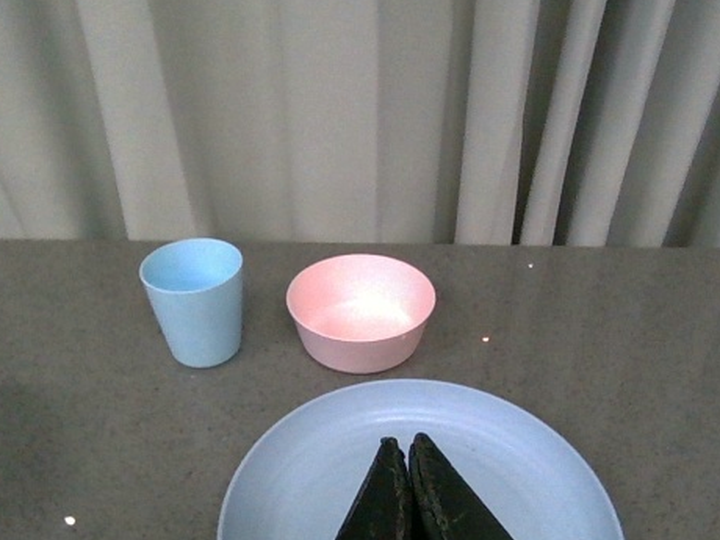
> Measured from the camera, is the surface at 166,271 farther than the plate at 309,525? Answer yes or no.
yes
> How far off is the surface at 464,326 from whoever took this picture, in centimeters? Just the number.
54.4
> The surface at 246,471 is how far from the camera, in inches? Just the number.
14.5
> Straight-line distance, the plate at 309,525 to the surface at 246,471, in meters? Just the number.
0.049
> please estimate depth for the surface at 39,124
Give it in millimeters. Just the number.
600
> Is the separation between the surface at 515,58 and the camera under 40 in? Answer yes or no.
yes
